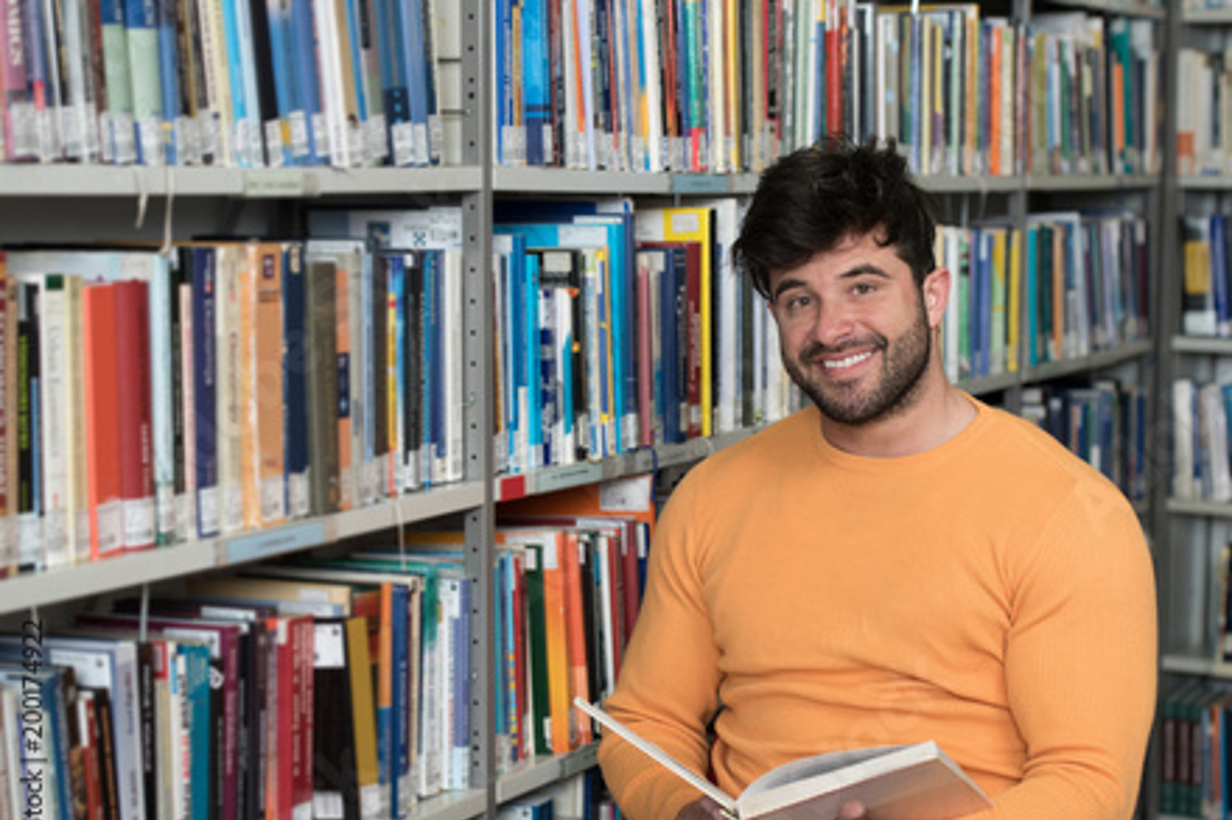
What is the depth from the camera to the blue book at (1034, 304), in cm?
382.7
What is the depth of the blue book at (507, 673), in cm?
233.0
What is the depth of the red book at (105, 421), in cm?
167.9
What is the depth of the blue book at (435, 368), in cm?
215.2
